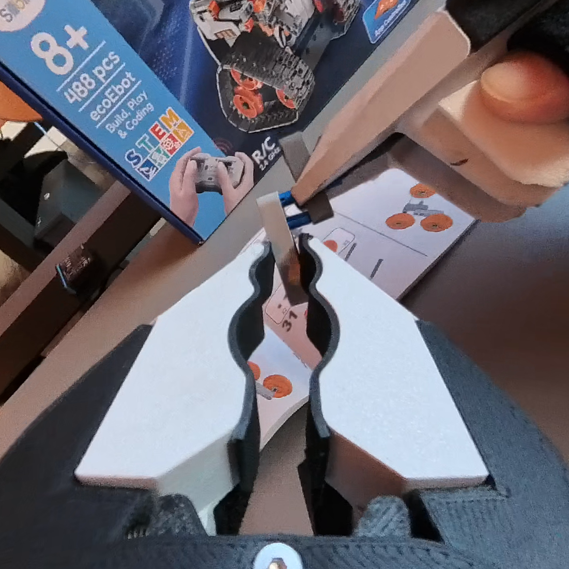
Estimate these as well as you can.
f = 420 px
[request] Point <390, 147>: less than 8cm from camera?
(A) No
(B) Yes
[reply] (A)
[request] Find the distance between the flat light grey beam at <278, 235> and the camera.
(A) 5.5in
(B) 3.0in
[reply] (A)
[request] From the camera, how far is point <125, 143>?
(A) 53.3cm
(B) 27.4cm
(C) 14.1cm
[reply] (B)
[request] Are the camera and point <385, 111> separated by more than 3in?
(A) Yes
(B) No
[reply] (A)
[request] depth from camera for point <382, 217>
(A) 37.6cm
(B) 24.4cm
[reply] (B)
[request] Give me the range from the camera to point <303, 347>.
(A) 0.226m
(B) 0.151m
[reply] (A)
